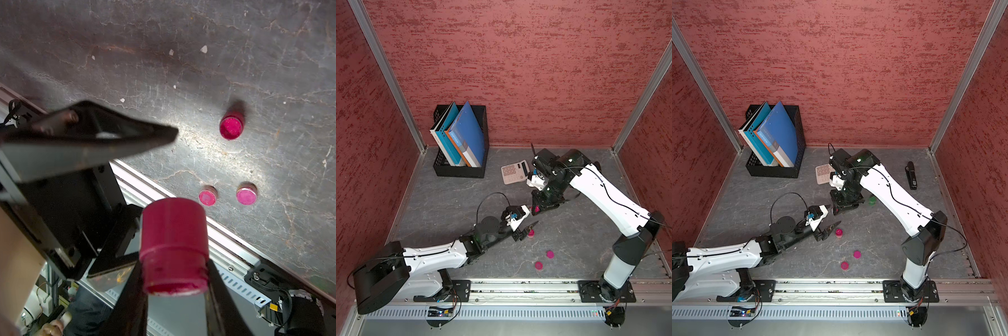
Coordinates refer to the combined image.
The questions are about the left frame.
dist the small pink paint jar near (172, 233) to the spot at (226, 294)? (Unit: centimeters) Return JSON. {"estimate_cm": 2.9}
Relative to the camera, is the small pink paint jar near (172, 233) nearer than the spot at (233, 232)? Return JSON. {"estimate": true}
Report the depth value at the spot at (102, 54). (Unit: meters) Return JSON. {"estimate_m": 0.316}
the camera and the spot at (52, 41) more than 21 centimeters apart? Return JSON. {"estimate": true}
